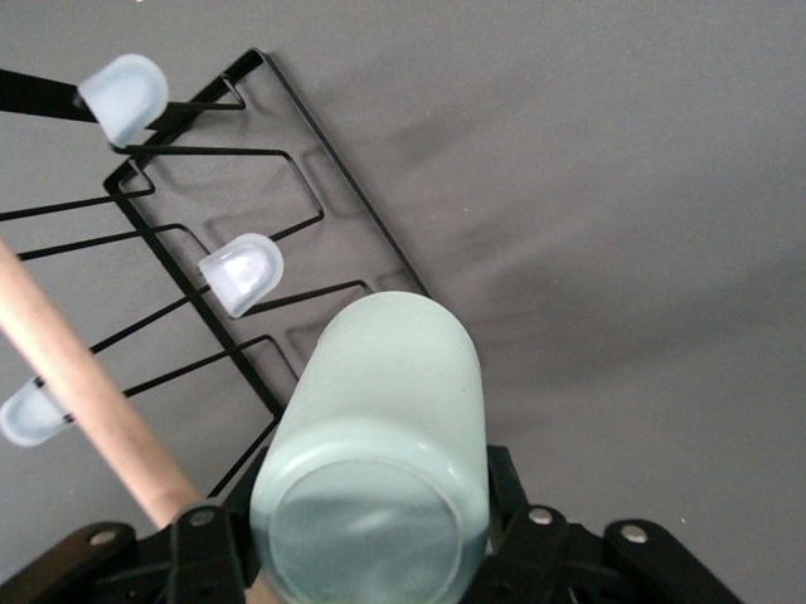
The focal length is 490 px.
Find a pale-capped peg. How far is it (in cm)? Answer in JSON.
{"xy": [242, 273], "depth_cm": 14.8}
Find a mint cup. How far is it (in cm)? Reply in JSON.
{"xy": [378, 428], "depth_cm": 11.1}
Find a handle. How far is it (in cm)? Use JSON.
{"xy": [101, 403], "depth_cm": 14.3}
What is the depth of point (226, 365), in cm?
32.9
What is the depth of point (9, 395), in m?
0.355
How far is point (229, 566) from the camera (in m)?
0.090
